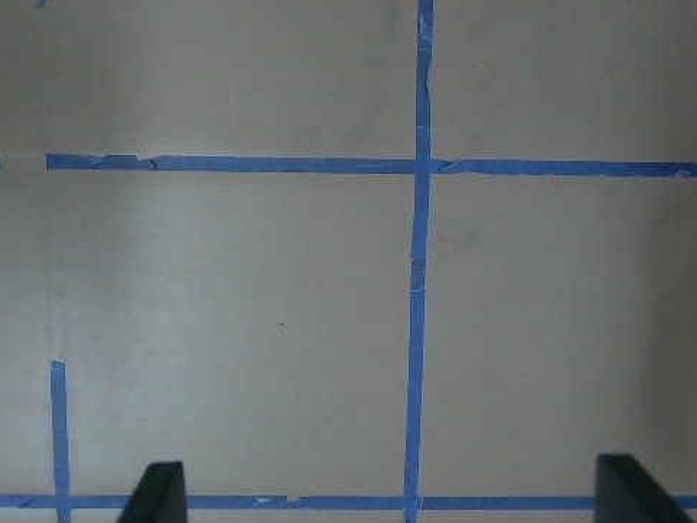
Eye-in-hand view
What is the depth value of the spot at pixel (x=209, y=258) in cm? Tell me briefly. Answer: Maybe 45.3 centimeters.
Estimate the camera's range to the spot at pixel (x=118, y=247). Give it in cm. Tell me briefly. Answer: Estimated at 44.9 centimeters.
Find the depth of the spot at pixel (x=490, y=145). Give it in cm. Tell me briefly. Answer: The depth is 44.8 centimeters.
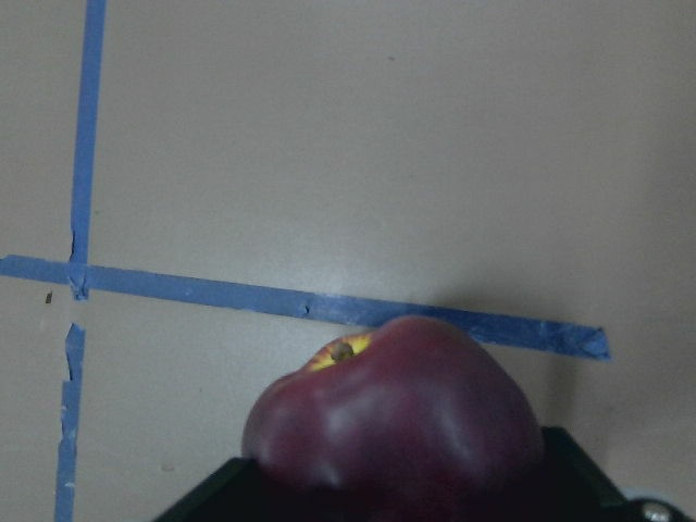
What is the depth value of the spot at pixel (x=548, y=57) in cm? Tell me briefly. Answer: Maybe 16.0 centimeters.
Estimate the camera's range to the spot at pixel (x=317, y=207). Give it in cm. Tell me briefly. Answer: Estimated at 18.3 centimeters.
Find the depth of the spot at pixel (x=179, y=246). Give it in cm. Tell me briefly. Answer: The depth is 20.0 centimeters.
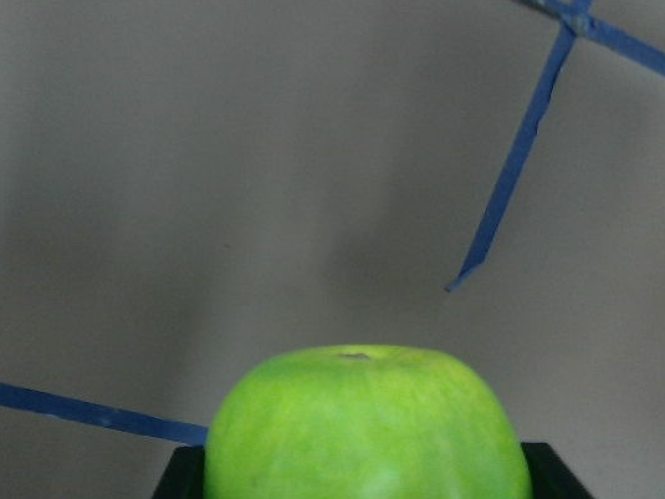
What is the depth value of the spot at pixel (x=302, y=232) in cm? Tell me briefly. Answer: Maybe 25.7 centimeters.
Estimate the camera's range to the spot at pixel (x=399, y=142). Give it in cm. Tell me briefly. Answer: Estimated at 26.0 centimeters.
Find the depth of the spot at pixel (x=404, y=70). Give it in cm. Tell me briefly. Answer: The depth is 25.5 centimeters.
